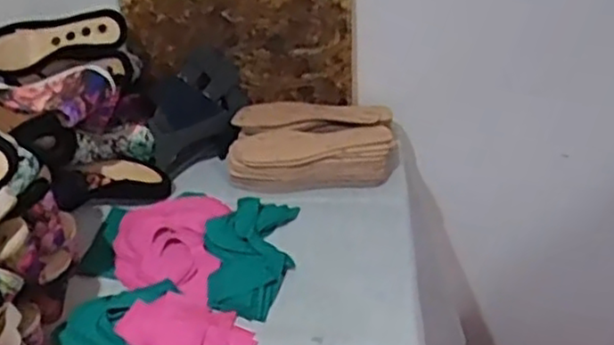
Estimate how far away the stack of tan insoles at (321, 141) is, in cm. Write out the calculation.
Endpoints: (227, 153), (396, 141)
Actual size: about 27.8 cm
Size in the image = sqrt((396 - 227)^2 + (153 - 141)^2) = 169 px
Focal length: about 700 px
Distance from the camera = focal length * actual size / size in the image = 700 * 27.8 / 169 = 115.1 cm
